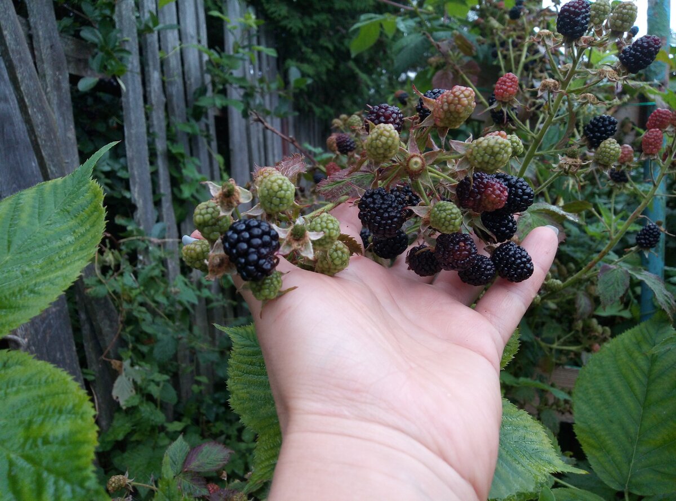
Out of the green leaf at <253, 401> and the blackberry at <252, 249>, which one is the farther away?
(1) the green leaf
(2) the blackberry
1
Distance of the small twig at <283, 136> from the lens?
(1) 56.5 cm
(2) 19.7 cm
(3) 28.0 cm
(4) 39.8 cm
4
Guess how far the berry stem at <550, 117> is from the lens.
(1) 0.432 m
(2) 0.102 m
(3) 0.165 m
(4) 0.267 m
4
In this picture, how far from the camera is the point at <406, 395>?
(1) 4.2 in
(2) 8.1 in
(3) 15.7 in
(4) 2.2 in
2
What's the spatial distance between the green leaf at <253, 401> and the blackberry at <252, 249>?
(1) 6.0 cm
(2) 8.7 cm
2
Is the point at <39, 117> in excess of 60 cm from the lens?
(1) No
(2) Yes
1
